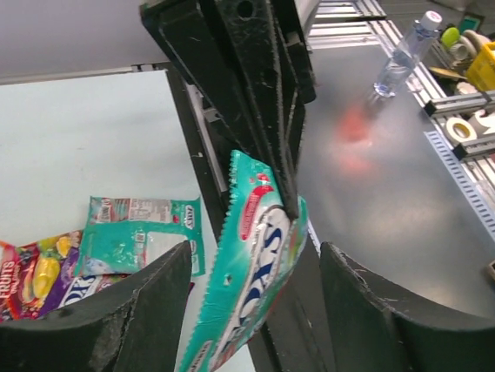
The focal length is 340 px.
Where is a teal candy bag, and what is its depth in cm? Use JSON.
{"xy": [127, 231], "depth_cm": 47.5}
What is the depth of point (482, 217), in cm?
64.9
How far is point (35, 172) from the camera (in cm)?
53.4
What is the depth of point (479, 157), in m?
0.718
